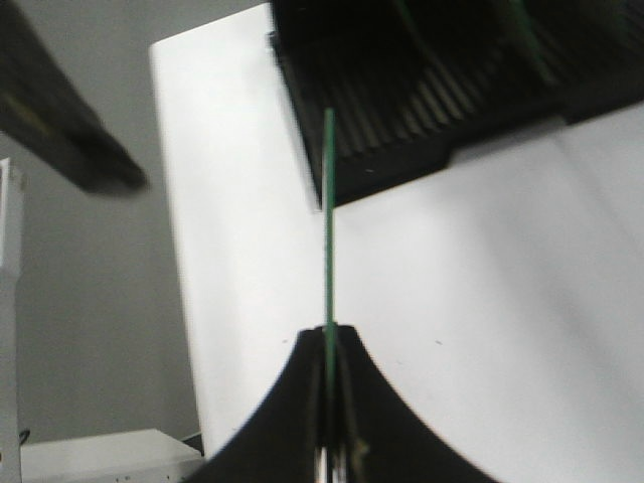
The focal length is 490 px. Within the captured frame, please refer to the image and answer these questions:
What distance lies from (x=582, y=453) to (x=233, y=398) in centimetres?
18.5

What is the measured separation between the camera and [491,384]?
0.884ft

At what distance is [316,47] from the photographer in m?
0.405

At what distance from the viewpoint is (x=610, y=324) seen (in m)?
0.274

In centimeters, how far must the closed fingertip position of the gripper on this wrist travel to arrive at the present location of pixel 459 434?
17.6

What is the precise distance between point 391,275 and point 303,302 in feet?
0.193

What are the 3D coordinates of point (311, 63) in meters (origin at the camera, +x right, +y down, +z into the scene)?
(-0.006, -0.132, 0.394)

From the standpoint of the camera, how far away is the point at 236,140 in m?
0.400

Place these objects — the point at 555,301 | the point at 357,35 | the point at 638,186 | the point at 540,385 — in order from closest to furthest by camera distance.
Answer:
1. the point at 540,385
2. the point at 555,301
3. the point at 638,186
4. the point at 357,35

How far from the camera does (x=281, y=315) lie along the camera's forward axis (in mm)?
313

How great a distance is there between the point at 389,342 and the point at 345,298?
0.128 feet

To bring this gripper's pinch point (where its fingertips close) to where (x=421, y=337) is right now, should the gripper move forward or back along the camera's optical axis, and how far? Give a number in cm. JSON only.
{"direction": "forward", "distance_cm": 17.3}

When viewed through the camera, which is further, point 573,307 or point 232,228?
point 232,228

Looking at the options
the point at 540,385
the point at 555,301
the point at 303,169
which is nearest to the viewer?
the point at 540,385

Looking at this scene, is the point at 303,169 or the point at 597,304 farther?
the point at 303,169

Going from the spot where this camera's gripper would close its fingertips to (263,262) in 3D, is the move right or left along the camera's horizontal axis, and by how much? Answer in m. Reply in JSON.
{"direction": "left", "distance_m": 0.041}

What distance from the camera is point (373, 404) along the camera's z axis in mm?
81

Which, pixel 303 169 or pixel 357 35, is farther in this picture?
pixel 357 35

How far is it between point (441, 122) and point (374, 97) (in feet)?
0.179

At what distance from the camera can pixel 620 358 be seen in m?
0.264

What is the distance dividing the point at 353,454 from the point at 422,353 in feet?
0.745

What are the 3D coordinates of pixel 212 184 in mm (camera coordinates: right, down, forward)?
(-81, -35, 380)

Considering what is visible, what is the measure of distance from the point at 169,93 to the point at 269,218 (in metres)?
0.177

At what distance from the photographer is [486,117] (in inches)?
12.81

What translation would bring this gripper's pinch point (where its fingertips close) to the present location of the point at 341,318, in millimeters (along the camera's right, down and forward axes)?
(11, 22, 188)

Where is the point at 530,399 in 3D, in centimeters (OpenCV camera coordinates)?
(11.1, 8.9, 26.2)

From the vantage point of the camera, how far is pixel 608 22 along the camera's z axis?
33.5cm
